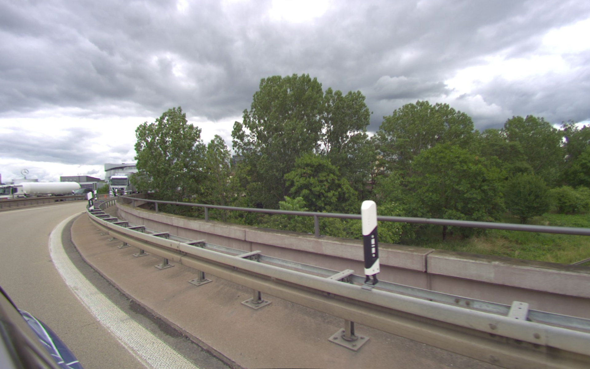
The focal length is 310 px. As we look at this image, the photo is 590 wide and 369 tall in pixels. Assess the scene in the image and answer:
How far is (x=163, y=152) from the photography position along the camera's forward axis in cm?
4109

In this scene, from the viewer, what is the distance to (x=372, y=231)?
1199 inches

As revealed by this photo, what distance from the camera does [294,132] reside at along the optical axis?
39131 millimetres

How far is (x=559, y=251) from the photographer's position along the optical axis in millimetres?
35880

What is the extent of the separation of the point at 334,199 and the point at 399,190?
44.9ft

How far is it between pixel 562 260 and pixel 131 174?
57.3m

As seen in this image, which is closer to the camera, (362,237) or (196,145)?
(362,237)

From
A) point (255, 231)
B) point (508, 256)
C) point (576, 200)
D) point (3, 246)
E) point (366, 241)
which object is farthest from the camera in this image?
point (576, 200)

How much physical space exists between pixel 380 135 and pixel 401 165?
280 inches

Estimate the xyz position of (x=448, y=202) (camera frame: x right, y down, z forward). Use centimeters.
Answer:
(1912, 222, 3710)

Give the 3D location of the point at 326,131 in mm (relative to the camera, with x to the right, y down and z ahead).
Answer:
(5698, -8036, 48481)

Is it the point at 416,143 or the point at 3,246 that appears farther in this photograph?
the point at 416,143

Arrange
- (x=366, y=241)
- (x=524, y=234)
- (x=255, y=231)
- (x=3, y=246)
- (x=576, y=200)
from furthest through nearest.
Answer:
(x=576, y=200) → (x=524, y=234) → (x=366, y=241) → (x=255, y=231) → (x=3, y=246)

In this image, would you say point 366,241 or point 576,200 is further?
point 576,200

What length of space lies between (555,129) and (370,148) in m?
51.4

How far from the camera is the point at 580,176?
68381 millimetres

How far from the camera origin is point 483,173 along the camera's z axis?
3138cm

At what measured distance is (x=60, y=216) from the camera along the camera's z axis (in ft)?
53.9

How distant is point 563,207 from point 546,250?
26.5 metres

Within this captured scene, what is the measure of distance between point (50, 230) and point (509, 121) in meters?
86.5

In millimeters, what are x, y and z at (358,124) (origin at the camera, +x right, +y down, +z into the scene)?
(10238, -8535, 46187)

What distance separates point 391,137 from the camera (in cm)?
5819

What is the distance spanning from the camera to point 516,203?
48.6m
